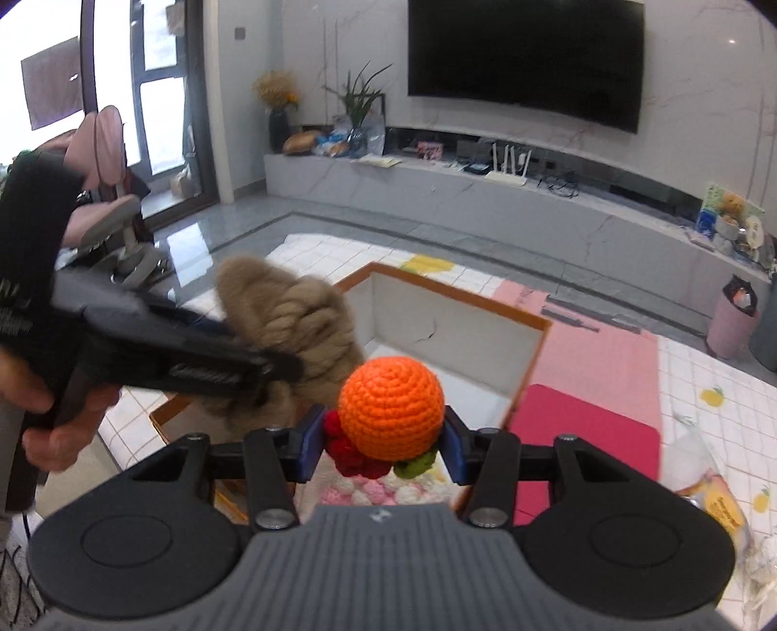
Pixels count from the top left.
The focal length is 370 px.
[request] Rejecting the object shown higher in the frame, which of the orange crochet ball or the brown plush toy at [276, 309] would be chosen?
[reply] the orange crochet ball
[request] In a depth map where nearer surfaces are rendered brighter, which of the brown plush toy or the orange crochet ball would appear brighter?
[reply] the orange crochet ball
